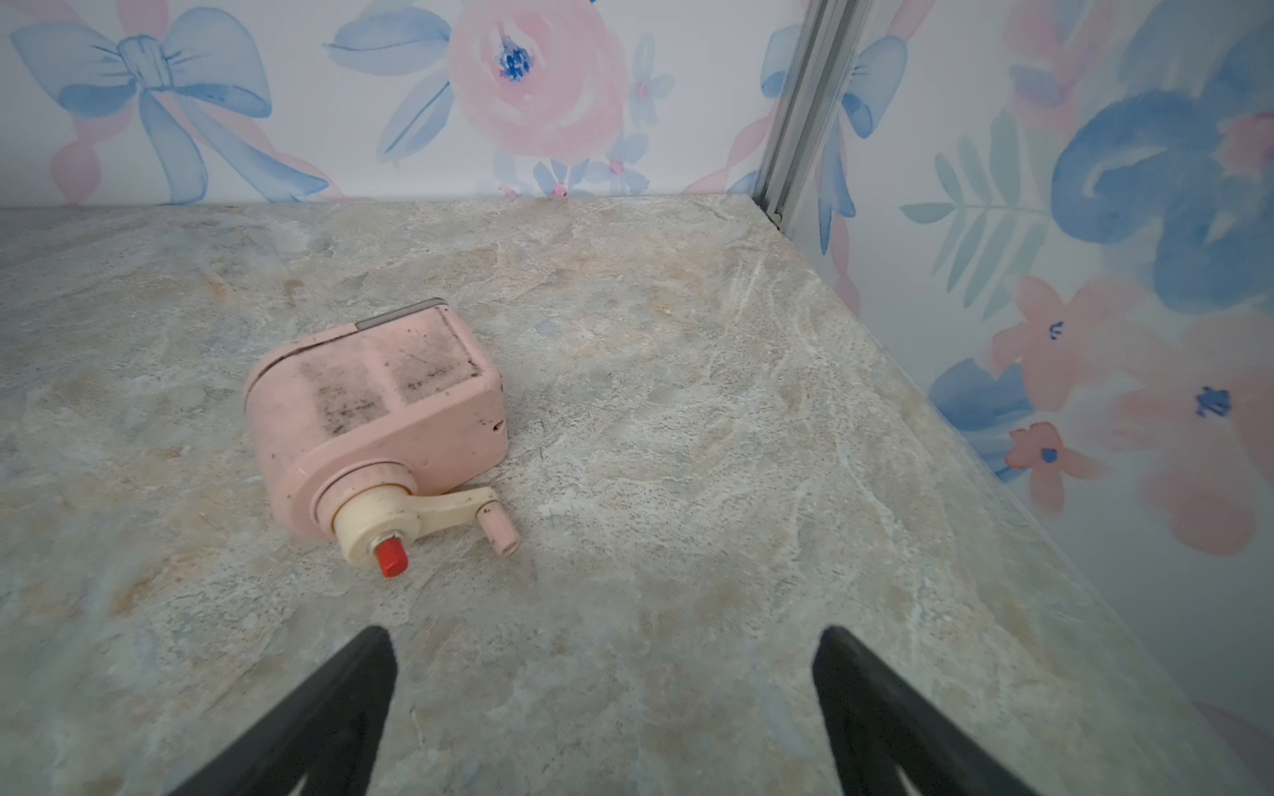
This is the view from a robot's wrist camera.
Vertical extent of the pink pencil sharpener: 5.9 centimetres
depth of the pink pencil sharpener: 15.7 centimetres
